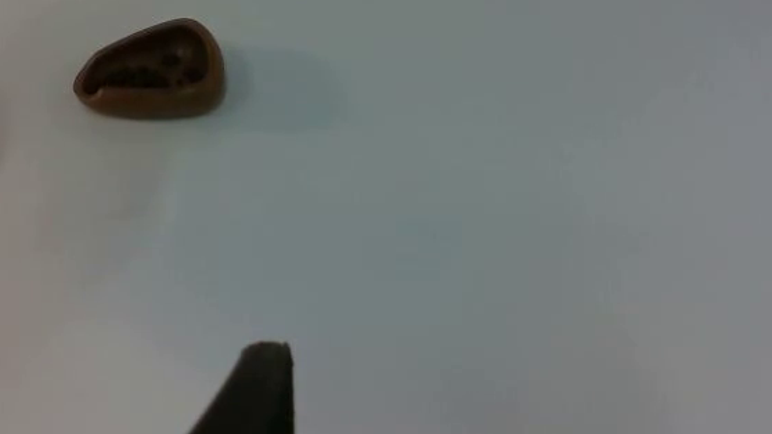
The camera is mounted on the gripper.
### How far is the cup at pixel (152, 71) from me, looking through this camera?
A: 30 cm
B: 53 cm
B

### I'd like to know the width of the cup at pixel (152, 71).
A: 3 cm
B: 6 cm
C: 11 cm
B

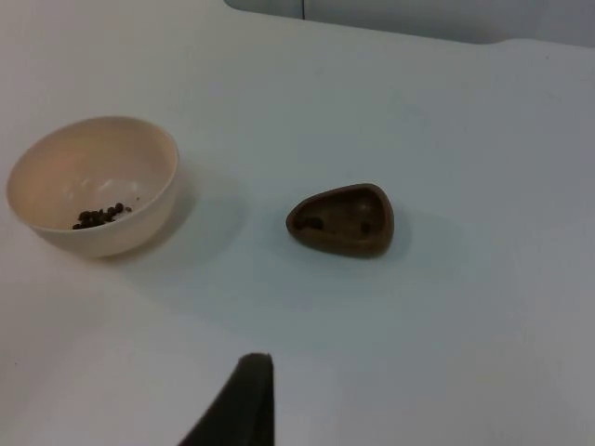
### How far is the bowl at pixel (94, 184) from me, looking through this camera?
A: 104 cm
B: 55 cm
B

